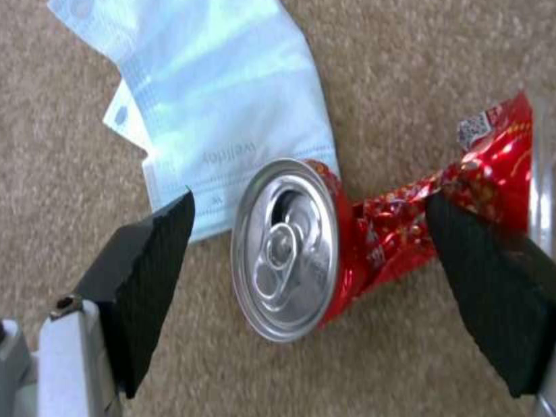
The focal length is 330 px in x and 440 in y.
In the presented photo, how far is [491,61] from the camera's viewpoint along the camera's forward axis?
0.480ft

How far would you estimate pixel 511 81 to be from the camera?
0.471 ft

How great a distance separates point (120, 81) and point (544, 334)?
202 millimetres

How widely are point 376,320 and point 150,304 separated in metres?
0.095

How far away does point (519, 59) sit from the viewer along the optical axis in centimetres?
14.4

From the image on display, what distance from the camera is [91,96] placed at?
0.188 meters

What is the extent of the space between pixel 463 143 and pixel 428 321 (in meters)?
0.061

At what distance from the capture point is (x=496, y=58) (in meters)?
0.146

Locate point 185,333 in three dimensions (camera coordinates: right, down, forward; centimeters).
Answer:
(-4.5, 4.6, 16.0)

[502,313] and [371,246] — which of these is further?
[371,246]

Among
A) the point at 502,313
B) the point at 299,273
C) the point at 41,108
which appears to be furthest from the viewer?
the point at 41,108

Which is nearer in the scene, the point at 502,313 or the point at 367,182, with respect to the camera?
the point at 502,313

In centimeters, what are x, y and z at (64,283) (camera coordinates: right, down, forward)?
(-11.5, 3.0, 17.6)

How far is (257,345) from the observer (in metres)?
0.152

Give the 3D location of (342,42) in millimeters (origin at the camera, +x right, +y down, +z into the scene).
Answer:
(32, -62, 162)

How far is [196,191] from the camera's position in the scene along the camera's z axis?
157mm

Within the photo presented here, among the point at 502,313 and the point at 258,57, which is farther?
the point at 258,57

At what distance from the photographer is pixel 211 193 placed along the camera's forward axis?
155mm

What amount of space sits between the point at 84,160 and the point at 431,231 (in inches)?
7.07

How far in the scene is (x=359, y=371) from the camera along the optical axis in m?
0.143

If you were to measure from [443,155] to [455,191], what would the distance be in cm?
3.6

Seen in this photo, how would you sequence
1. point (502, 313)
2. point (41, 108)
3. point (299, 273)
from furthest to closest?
point (41, 108), point (299, 273), point (502, 313)

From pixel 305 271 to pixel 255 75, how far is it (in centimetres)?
7.7
